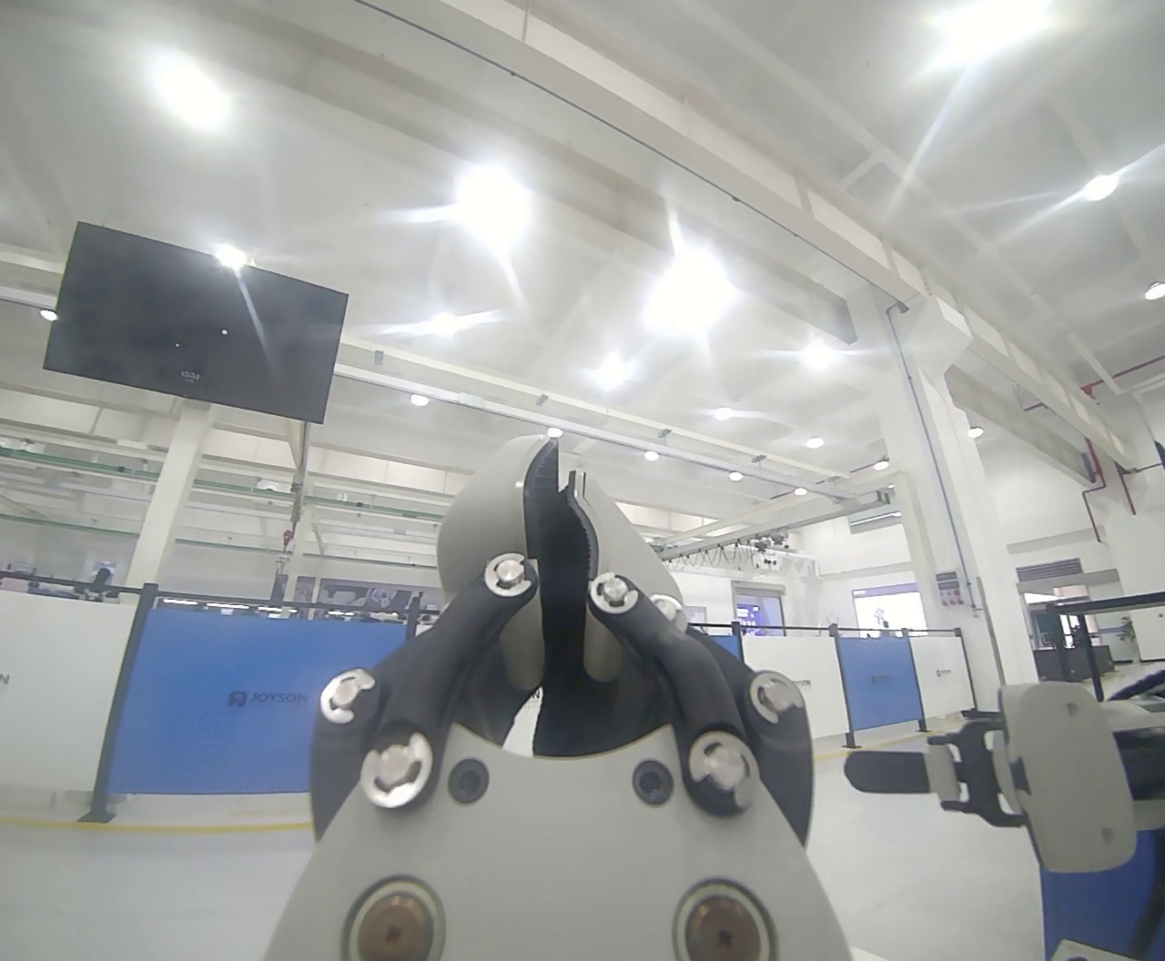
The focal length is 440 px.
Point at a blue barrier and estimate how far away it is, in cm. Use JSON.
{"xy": [224, 695], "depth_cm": 229.2}
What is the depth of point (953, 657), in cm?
532.2
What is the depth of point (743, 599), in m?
7.29
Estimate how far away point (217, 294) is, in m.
2.29
